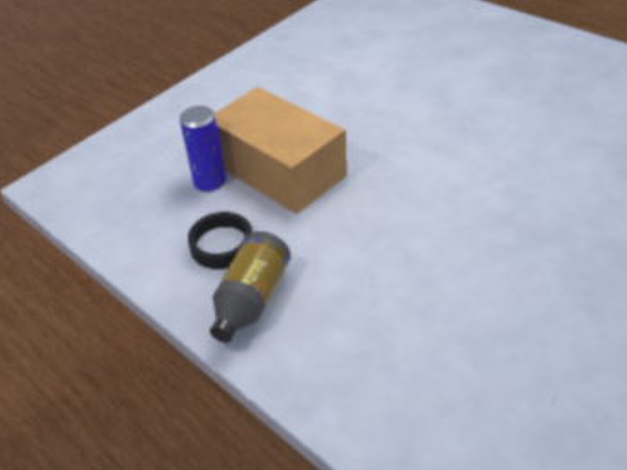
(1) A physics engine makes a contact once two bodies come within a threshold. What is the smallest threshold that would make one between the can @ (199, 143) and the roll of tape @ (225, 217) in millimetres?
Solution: 72
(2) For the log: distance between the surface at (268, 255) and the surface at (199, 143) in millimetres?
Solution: 228
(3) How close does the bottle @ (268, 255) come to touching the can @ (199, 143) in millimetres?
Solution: 161
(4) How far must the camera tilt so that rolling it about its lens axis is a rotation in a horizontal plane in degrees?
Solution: 45
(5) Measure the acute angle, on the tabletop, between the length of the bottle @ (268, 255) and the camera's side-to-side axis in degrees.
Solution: 70
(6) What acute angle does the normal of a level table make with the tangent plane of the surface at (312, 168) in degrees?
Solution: 0
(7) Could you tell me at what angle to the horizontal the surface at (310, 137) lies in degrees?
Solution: 0
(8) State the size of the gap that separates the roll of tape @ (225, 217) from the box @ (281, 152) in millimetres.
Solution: 69
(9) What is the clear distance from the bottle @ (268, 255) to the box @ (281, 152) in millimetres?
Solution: 107
